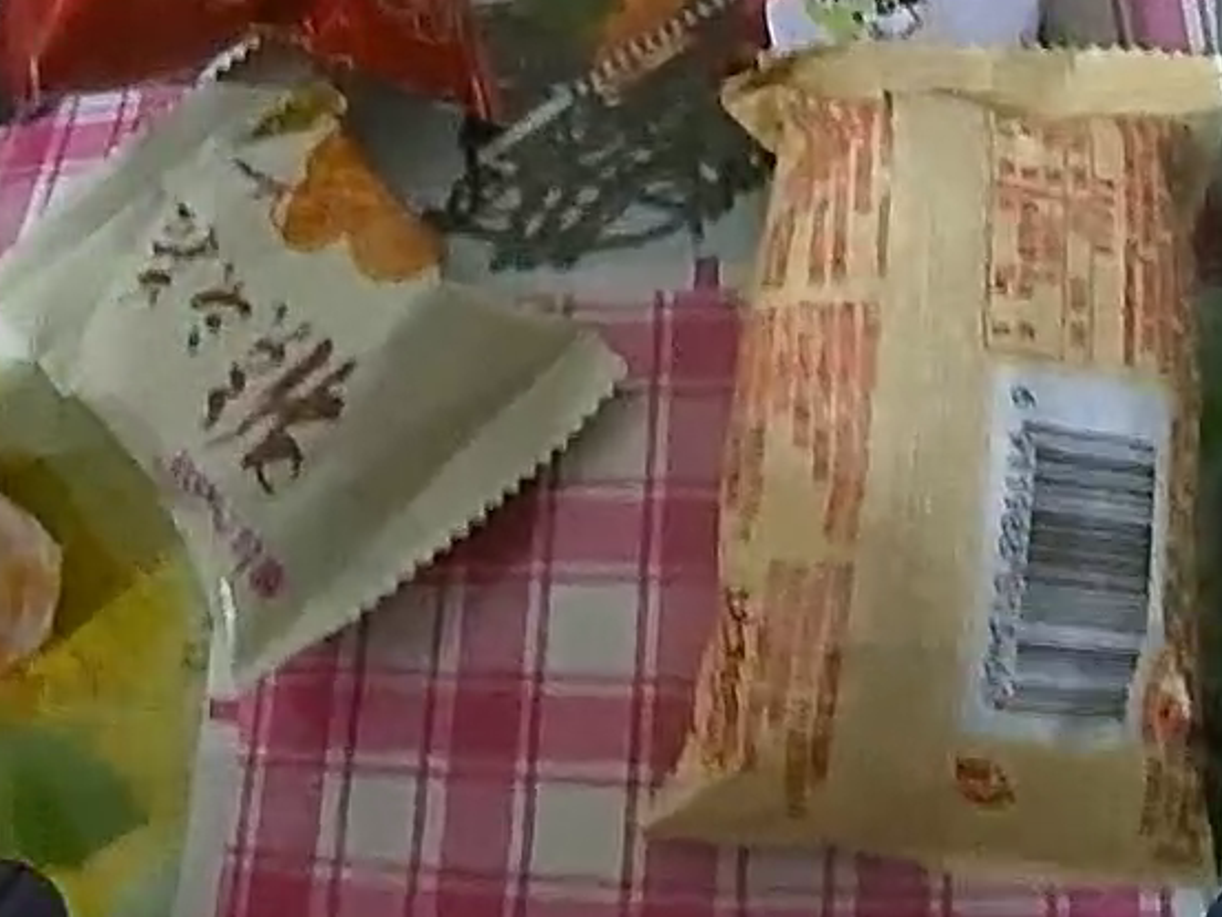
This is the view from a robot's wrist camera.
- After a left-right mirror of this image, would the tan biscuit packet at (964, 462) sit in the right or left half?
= left
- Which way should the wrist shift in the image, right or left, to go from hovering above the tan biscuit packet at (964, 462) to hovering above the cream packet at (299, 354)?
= left
